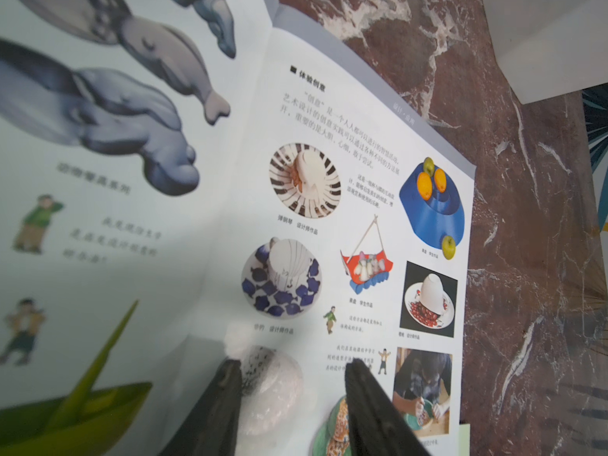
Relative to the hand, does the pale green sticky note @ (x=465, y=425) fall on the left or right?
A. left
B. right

B

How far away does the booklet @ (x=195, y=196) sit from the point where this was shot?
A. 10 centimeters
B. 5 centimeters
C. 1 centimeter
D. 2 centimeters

A

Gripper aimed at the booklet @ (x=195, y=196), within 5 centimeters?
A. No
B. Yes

A

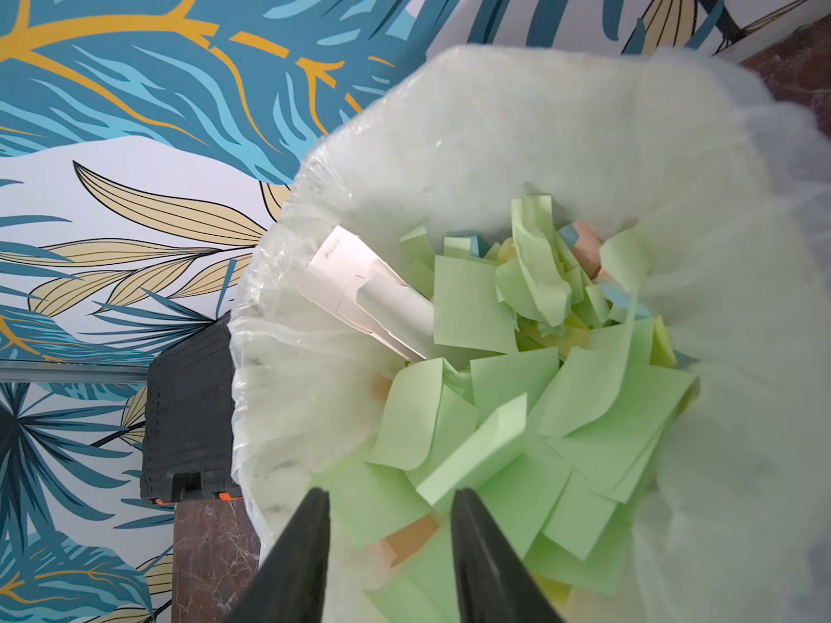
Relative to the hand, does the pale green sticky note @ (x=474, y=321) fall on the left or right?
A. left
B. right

B

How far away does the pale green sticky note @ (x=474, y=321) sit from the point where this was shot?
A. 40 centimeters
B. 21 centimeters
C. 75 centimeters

B

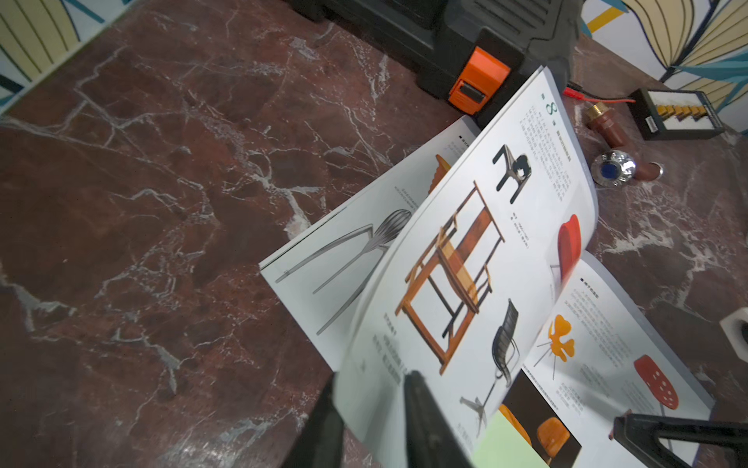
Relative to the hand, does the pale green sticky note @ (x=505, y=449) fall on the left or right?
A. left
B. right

B

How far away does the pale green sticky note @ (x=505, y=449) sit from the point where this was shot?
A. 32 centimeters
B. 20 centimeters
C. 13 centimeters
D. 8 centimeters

B

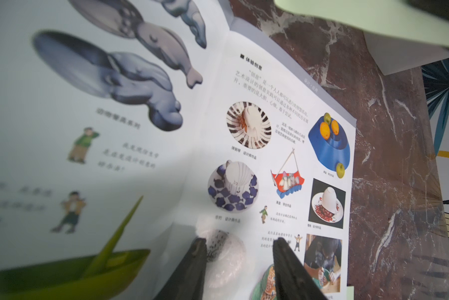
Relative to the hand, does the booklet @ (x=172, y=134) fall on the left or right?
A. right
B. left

B

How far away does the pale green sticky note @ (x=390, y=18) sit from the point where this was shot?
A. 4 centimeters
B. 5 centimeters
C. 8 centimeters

C

